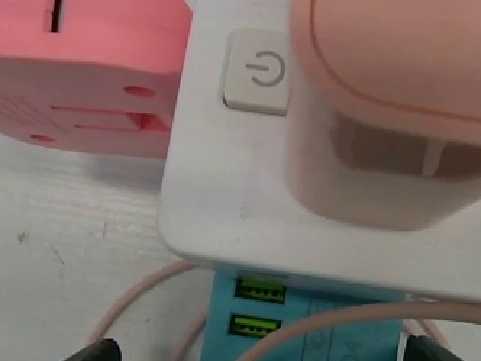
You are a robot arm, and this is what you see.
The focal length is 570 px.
Would turning the camera to the right make the pink adapter located at [25, 35] drift toward the edge of the frame?
(A) yes (B) no
A
If this photo were mirrored left-to-right, would the pink adapter located at [25, 35] then appear to the left of the white socket located at [242, 180]?
(A) yes (B) no
B
Once the picture is rotated 180 degrees, which would have the smaller top-origin y pixel value, the pink adapter located at [25, 35] or the white socket located at [242, 180]?
(A) the white socket (B) the pink adapter
A
If y grows downward from the top of the photo, does the white socket located at [242, 180] have a bigger y than the pink adapter located at [25, 35]?
(A) no (B) yes
B
